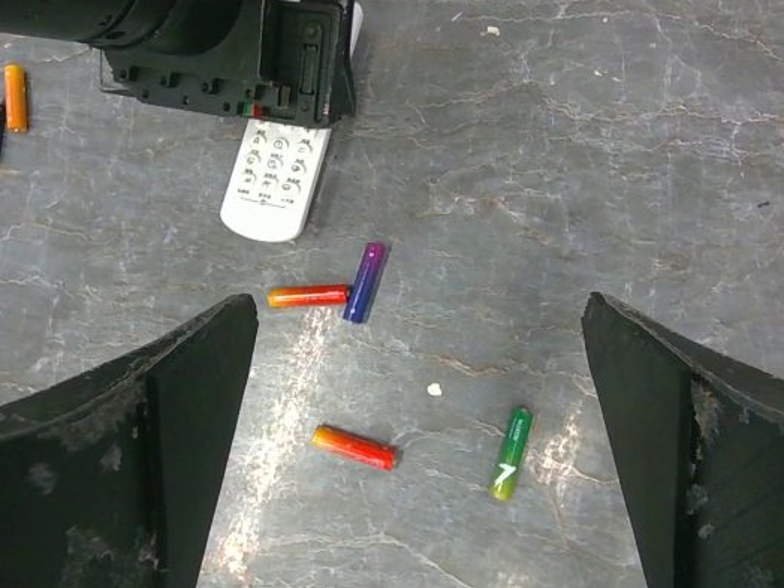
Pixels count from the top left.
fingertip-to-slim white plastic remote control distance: 0.182m.
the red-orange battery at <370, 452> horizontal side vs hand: Left.
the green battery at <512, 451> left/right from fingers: Right 0.045m.
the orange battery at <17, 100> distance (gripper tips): 0.340m.
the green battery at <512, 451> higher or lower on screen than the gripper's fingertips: Lower.
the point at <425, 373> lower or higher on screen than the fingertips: Lower.
